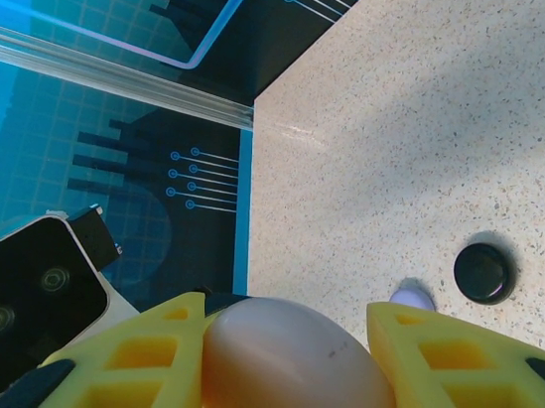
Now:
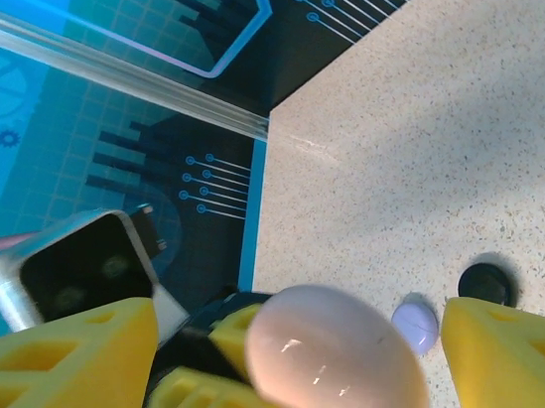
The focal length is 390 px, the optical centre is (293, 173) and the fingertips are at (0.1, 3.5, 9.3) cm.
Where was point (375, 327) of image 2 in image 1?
[329, 340]
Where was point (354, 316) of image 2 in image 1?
[308, 331]
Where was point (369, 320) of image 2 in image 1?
[323, 333]
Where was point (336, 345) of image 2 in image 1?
[284, 367]
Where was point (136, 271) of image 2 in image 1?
[86, 281]
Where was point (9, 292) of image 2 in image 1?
out of view
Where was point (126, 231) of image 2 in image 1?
[72, 237]
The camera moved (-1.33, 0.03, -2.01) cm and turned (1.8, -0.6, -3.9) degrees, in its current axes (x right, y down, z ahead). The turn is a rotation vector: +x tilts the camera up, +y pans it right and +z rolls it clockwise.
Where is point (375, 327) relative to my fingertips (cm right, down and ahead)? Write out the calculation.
In image 1: (329, 340)
Lens distortion: small
Corrected for the turn = (329, 340) rotated by (-1.8, 0.6, 3.9) degrees = (322, 357)
Disparity in x = 322 - 375 = -53 px
Pixels from centre = 322 - 293 = 29 px
Depth = (focal length * move right - pixels from centre * move ahead) / disparity = (390 * (-1.33) - 29 * (-2.01)) / (-53) = (-518.7 - (-58.29)) / (-53) = -460.41 / (-53) = 8.7 cm
Right of the camera = (x - centre x) * depth / focal length = (375 - 293) * 8.7 / 390 = 1.8 cm
Down from the camera = (y - centre y) * depth / focal length = (327 - 173) * 8.7 / 390 = 3.4 cm
Offset = (right, down, depth) - fingertips = (1.8, 3.4, 8.7) - (0.1, 3.5, 9.3) = (1.7, -0.1, -0.6) cm
Between the fingers? yes
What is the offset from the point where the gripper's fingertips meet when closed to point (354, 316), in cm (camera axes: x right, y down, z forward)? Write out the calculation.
In image 1: (308, 331)
Lens distortion: small
Corrected for the turn = (308, 331) rotated by (-1.8, 0.6, 3.9) degrees = (301, 346)
Disparity in x = 301 - 354 = -53 px
Pixels from centre = 301 - 293 = 8 px
Depth = (focal length * move right - pixels from centre * move ahead) / disparity = (390 * (-1.33) - 8 * (-2.01)) / (-53) = (-518.7 - (-16.08)) / (-53) = -502.62 / (-53) = 9.5 cm
Right of the camera = (x - centre x) * depth / focal length = (354 - 293) * 9.5 / 390 = 1.5 cm
Down from the camera = (y - centre y) * depth / focal length = (316 - 173) * 9.5 / 390 = 3.5 cm
Offset = (right, down, depth) - fingertips = (1.5, 3.5, 9.5) - (0.1, 3.5, 9.3) = (1.4, 0.0, 0.2) cm
Between the fingers? yes
